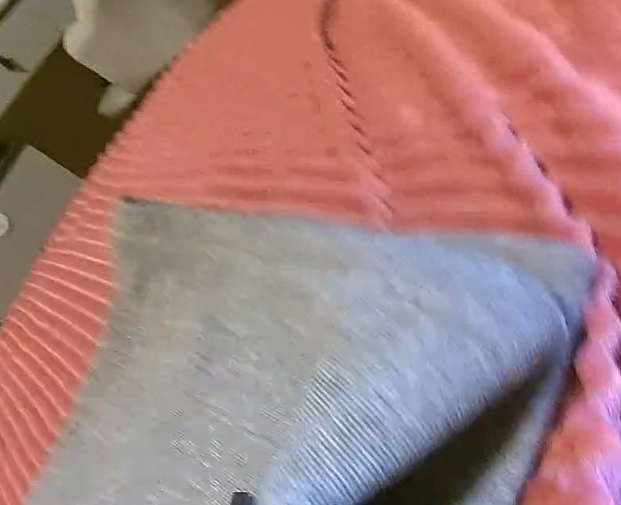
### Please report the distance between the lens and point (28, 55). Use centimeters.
128.5 centimeters.

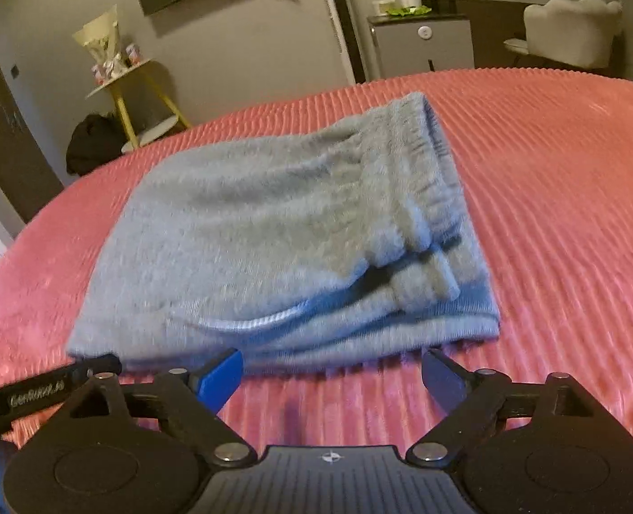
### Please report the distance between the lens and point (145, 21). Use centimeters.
144.8 centimeters.

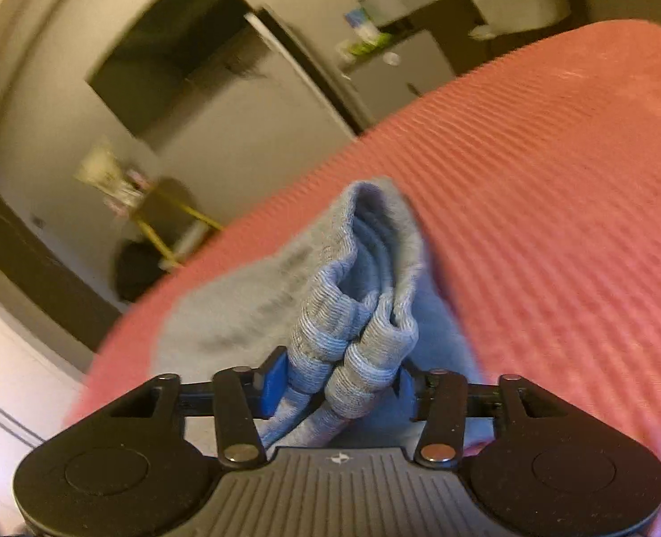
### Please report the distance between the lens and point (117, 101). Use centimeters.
148.8 centimeters.

